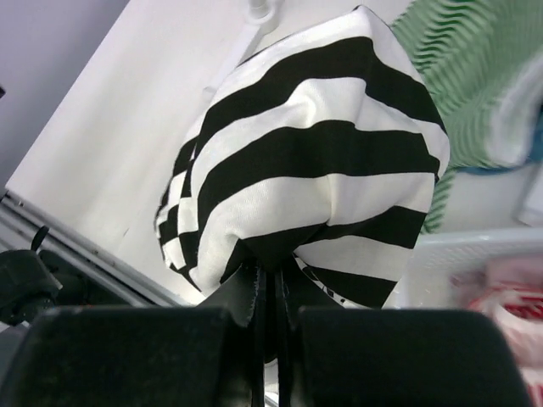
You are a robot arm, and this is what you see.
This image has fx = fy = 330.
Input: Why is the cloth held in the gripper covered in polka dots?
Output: It's mostly striped, not polka-dotted.
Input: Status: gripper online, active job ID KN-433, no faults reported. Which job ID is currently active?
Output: The active job ID is KN-433.
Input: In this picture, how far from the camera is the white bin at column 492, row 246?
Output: 350 mm.
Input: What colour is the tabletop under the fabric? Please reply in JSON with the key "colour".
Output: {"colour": "white"}
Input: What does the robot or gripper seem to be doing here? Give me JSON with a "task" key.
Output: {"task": "picking up or handling a piece of fabric"}
